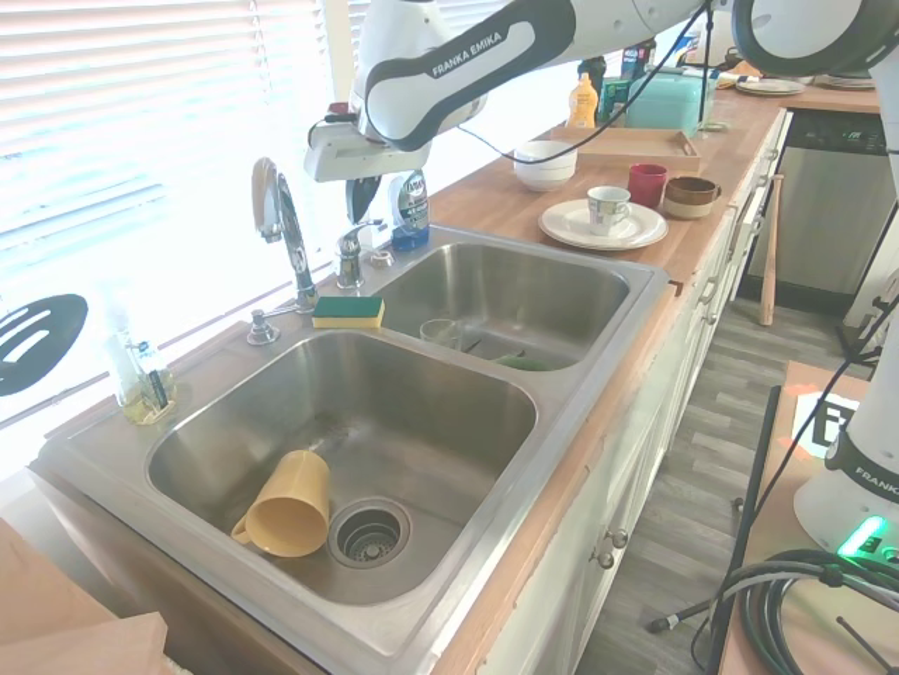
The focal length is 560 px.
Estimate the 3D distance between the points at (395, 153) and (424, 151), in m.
0.052
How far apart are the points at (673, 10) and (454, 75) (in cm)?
21.4
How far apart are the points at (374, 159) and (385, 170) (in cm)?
3.3
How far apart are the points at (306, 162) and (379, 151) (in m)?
0.109
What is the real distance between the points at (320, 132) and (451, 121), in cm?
19.4
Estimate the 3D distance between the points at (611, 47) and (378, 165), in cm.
38.3
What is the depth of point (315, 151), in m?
0.752
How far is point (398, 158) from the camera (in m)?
0.841
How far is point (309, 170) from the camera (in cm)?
77.3
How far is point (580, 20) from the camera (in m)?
0.526
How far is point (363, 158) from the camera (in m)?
0.801
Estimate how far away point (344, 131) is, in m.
0.756
